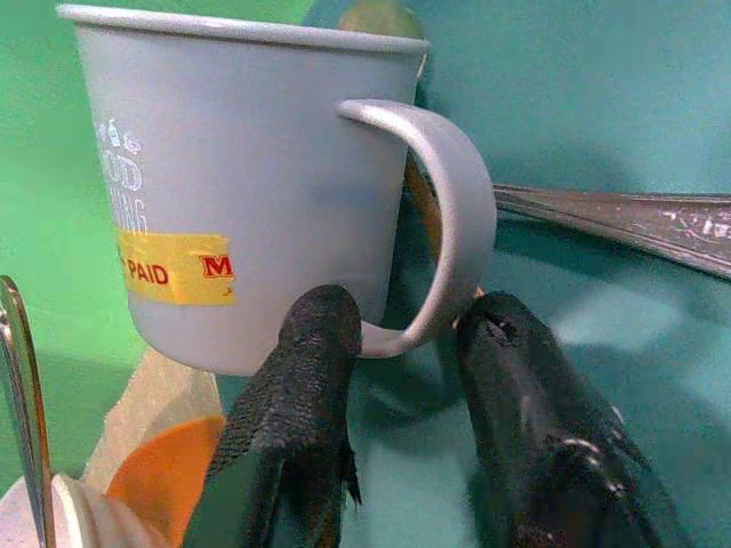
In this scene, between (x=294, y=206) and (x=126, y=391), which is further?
(x=126, y=391)

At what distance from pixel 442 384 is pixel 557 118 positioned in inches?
2.98

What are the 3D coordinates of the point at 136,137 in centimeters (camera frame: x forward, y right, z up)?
(8.7, -4.4, 2.6)

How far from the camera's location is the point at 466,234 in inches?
3.04

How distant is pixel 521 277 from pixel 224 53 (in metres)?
0.080

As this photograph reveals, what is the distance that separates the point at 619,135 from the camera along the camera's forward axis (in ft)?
0.357

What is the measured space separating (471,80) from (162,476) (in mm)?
198

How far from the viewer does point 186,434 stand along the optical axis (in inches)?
8.03

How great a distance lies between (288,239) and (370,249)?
0.074 ft

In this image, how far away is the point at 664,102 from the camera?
103 mm

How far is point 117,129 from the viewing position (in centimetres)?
8.9

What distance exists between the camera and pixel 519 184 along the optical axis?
123mm

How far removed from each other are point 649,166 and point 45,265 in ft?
0.895

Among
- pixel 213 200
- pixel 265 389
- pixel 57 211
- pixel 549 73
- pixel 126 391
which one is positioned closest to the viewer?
pixel 265 389

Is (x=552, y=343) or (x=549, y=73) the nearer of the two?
(x=552, y=343)

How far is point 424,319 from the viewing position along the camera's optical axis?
8.6cm

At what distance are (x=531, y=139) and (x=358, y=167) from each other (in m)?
0.057

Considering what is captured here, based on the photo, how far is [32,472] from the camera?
0.144m

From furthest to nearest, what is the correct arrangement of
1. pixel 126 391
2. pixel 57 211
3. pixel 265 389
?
pixel 126 391
pixel 57 211
pixel 265 389

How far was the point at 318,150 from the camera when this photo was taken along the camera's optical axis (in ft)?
0.295

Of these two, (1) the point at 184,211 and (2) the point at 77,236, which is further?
(2) the point at 77,236

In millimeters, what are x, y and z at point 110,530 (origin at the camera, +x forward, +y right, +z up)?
(145, -81, -80)

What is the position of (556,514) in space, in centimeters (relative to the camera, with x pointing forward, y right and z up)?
(6.1, 2.5, -3.1)
